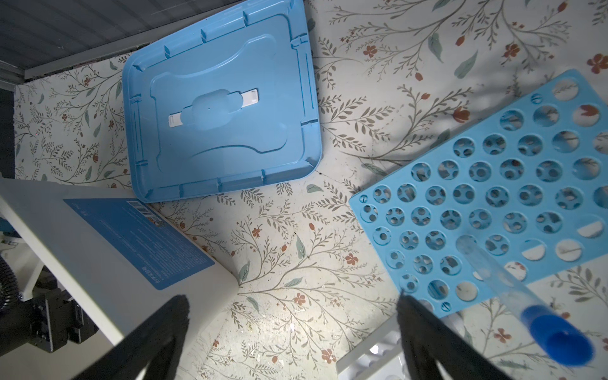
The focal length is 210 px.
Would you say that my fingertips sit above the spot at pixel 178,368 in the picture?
yes
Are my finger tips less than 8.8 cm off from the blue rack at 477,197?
no
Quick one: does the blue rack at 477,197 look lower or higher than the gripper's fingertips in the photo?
higher
